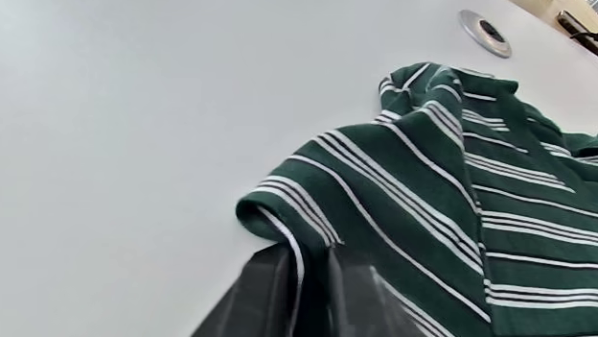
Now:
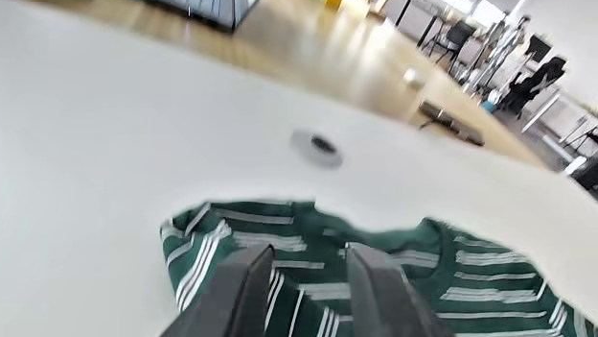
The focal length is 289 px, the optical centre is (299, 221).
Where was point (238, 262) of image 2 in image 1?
on the gripper
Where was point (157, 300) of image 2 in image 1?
hidden
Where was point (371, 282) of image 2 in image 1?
on the gripper
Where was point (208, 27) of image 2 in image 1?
out of view
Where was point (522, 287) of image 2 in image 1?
out of view
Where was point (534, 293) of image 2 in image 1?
out of view
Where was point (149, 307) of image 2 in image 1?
hidden
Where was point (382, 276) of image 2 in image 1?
on the gripper
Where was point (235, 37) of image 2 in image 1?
out of view
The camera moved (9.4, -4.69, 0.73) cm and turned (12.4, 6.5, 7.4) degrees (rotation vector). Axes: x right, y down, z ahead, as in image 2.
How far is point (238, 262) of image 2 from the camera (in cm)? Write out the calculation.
In image 1: it moves with the camera, so can't triangulate
Depth ≈ 7.8 cm
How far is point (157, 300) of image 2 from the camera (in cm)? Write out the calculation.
In image 1: hidden, so can't triangulate
Depth ≈ 14.2 cm
